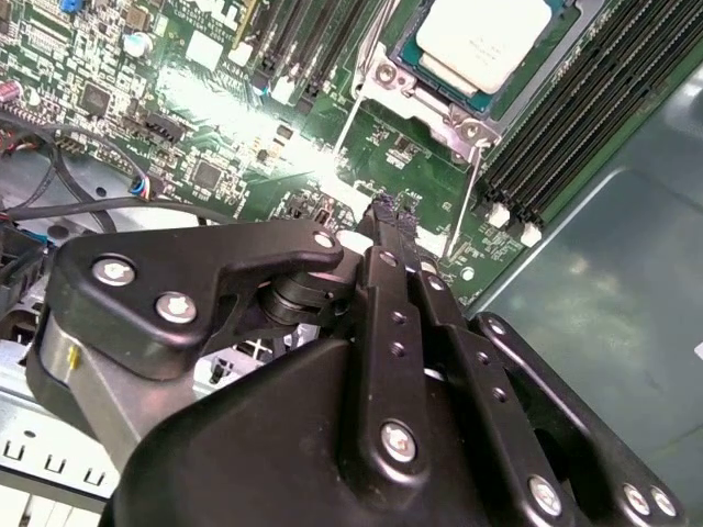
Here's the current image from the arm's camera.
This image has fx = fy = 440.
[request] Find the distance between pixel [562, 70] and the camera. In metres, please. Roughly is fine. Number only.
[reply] 0.19
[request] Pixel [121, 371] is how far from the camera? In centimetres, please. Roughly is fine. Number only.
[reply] 7
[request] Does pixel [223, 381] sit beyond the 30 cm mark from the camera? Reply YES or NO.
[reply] NO.
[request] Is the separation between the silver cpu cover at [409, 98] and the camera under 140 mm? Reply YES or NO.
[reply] NO.
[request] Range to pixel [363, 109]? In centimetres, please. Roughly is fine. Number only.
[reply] 20
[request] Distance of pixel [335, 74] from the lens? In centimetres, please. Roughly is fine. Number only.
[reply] 19
